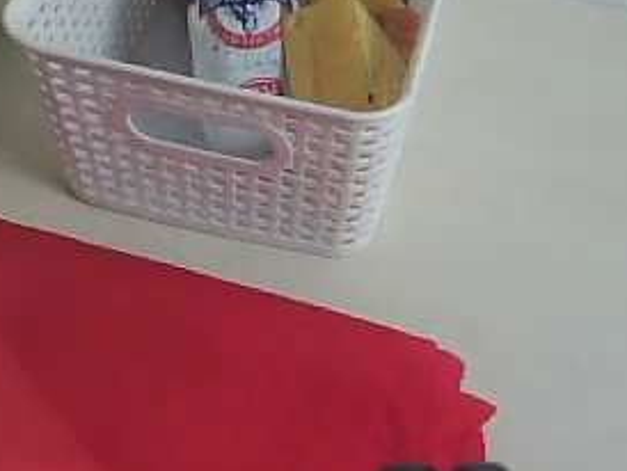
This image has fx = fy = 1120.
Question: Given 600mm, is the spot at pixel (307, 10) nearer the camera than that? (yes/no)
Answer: Yes.

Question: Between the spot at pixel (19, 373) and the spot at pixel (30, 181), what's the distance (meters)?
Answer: Around 0.107m.

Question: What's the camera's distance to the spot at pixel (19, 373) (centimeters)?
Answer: Around 40.4cm.

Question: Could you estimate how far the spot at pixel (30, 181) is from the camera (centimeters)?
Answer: Around 48.4cm.

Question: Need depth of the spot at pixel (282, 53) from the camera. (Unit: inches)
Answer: Around 17.7in.

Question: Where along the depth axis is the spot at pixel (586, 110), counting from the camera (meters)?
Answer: Around 0.526m.

